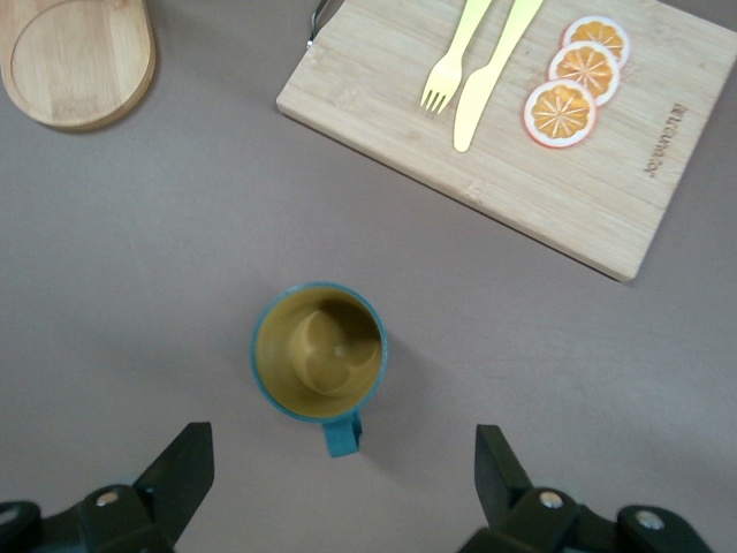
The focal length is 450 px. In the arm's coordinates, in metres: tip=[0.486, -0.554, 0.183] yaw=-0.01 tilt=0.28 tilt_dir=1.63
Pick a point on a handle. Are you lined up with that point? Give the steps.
Handle: at (343, 431)
Where the gripper would land: (365, 406)
Gap right in the image ≈ -0.010 m
Gap up in the image ≈ -0.007 m
Image right, in the arm's axes = (cos(yaw), sin(yaw)) = (cos(-0.01), sin(-0.01)) = (1.000, -0.010)
Image up, in the arm's axes = (-sin(yaw), cos(yaw)) = (0.010, 1.000)
Move = gap right · image right + gap up · image up = -0.010 · (1.000, -0.010) + (-0.007) · (0.010, 1.000) = (-0.010, -0.007) m
Target = tip + move = (0.486, -0.554) + (-0.010, -0.007) = (0.476, -0.561) m
Length of the move = √((-0.010)² + (-0.007)²) = 0.012 m
Lined up (within 0.02 m)? 0.012 < 0.02, so yes
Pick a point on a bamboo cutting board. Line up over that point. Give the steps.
Bamboo cutting board: at (592, 198)
Where the gripper would land: (365, 406)
Gap right in the image ≈ 0.186 m
Gap up in the image ≈ 0.161 m
Image right, in the arm's axes = (cos(yaw), sin(yaw)) = (cos(-0.01), sin(-0.01)) = (1.000, -0.010)
Image up, in the arm's axes = (-sin(yaw), cos(yaw)) = (0.010, 1.000)
Move = gap right · image right + gap up · image up = 0.186 · (1.000, -0.010) + 0.161 · (0.010, 1.000) = (0.188, 0.159) m
Target = tip + move = (0.486, -0.554) + (0.188, 0.159) = (0.674, -0.395) m
Length of the move = √(0.188² + 0.159²) = 0.246 m
Lined up before moving (within 0.02 m)? 0.246 ≥ 0.02, so no
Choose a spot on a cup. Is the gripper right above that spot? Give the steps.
Cup: at (318, 345)
Where the gripper would land: (365, 406)
Gap right in the image ≈ -0.037 m
Gap up in the image ≈ 0.050 m
Image right, in the arm's axes = (cos(yaw), sin(yaw)) = (cos(-0.01), sin(-0.01)) = (1.000, -0.010)
Image up, in the arm's axes = (-sin(yaw), cos(yaw)) = (0.010, 1.000)
Move = gap right · image right + gap up · image up = -0.037 · (1.000, -0.010) + 0.050 · (0.010, 1.000) = (-0.036, 0.050) m
Target = tip + move = (0.486, -0.554) + (-0.036, 0.050) = (0.450, -0.504) m
Length of the move = √((-0.036)² + 0.050²) = 0.062 m
Lined up (within 0.02 m)? 0.062 ≥ 0.02, so no
